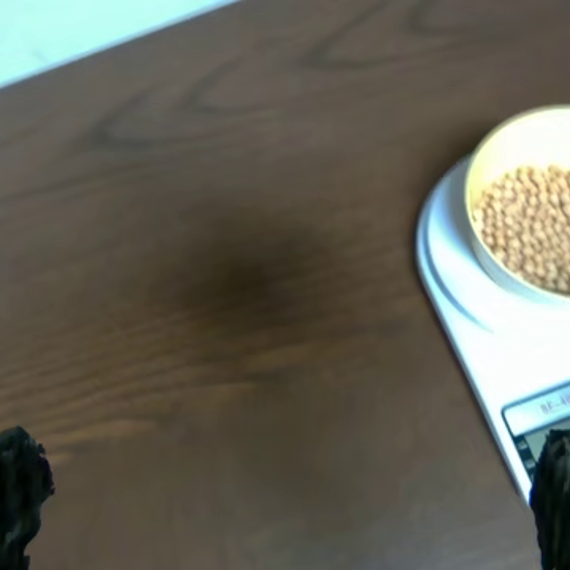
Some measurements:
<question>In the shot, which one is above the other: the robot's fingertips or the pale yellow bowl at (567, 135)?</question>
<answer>the pale yellow bowl at (567, 135)</answer>
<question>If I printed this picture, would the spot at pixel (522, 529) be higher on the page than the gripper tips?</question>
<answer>no</answer>
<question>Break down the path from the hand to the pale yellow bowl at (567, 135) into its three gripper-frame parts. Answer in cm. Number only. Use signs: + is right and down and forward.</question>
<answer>(+16.3, -1.8, +24.4)</answer>
